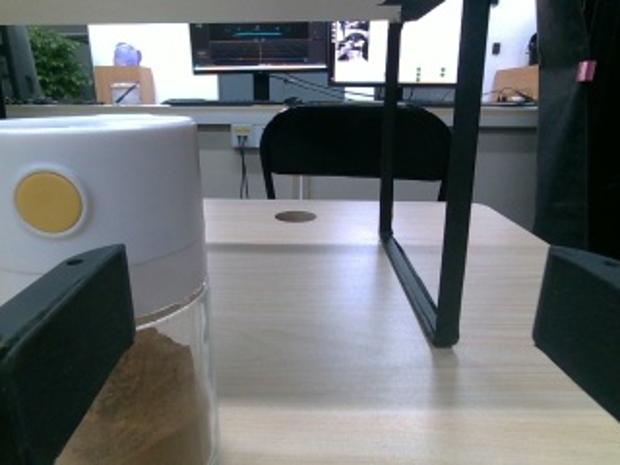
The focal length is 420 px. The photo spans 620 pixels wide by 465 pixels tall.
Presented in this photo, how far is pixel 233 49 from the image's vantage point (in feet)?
5.896

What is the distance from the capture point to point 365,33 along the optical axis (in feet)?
5.636

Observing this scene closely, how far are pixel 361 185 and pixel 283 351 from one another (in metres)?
1.319

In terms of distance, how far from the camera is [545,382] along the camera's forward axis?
0.213m

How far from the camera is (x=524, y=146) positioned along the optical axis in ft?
5.199

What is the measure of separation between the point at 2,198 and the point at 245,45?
1891mm

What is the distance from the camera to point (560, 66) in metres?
1.232

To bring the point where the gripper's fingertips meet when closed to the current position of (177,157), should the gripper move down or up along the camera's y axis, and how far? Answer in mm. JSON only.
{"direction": "up", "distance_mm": 25}

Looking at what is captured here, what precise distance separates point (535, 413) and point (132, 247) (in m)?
0.188

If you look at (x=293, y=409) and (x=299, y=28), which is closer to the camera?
(x=293, y=409)

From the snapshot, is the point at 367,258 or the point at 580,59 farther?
the point at 580,59

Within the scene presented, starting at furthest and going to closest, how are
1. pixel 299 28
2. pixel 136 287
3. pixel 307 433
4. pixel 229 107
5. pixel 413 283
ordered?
pixel 299 28, pixel 229 107, pixel 413 283, pixel 307 433, pixel 136 287

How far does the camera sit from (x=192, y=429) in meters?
0.133

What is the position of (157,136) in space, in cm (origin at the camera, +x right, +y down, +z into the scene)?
(-3.7, -2.3, 10.0)

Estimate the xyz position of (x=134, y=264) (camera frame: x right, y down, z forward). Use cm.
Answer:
(-4.4, 0.8, 10.3)

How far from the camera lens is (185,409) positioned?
0.129 metres

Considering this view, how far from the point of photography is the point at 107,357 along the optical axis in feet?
0.248

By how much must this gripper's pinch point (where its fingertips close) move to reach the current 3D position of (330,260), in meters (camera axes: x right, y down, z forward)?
(0.013, 0.018, 0.254)

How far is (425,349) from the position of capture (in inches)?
9.43

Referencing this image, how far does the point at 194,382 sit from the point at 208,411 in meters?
0.019

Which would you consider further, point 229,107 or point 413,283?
point 229,107

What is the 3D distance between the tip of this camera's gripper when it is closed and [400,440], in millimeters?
107

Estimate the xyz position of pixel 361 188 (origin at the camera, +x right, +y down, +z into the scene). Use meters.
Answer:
(0.183, -0.157, 1.519)

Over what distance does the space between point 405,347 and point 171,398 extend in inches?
6.03

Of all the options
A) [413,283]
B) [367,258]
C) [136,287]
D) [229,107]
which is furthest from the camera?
[229,107]

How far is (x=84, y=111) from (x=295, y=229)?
55.83 inches

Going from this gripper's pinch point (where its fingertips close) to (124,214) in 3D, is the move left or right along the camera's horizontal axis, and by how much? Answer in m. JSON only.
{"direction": "left", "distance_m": 0.048}
